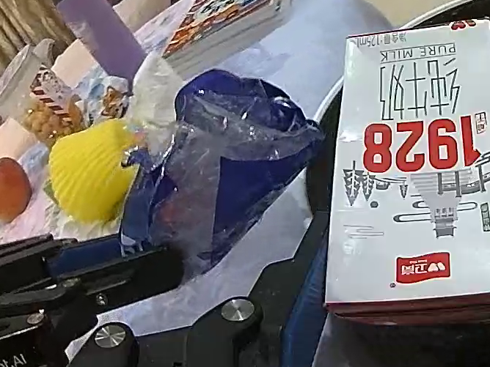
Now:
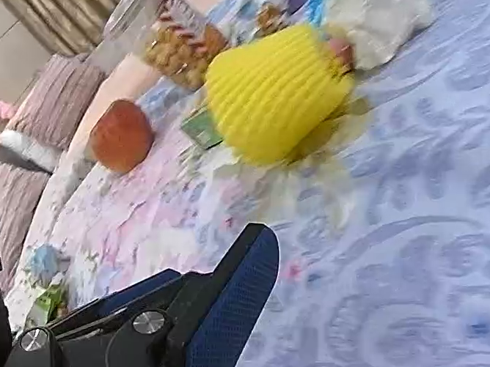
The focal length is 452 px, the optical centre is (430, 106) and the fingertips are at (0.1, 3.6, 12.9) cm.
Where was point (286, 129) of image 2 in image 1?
[96, 201]
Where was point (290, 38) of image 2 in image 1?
[100, 131]
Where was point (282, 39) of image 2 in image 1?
[95, 132]
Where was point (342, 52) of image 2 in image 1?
[138, 142]
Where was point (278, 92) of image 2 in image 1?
[89, 174]
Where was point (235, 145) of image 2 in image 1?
[66, 209]
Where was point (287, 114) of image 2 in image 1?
[95, 190]
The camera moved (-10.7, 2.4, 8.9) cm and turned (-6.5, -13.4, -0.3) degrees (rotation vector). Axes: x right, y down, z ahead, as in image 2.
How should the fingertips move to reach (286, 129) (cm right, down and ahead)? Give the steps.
In image 1: (96, 201)
Lens distortion: too large to triangulate
Depth ≈ 24.6 cm
Right of the camera ≈ -8.2 cm
Down from the camera ≈ 1.3 cm
Offset = (right, down, depth) - fingertips = (-8.2, 1.3, 24.6) - (0.1, 3.6, 12.9) = (-8.3, -2.3, 11.7) cm
Between the fingers? no
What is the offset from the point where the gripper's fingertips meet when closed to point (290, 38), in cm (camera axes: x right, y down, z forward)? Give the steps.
In image 1: (100, 131)
Lens distortion: too large to triangulate
Depth ≈ 25.1 cm
Right of the camera ≈ -8.1 cm
Down from the camera ≈ -4.0 cm
Offset = (right, down, depth) - fingertips = (-8.1, -4.0, 25.1) - (0.1, 3.6, 12.9) = (-8.2, -7.6, 12.2) cm
Between the fingers? no
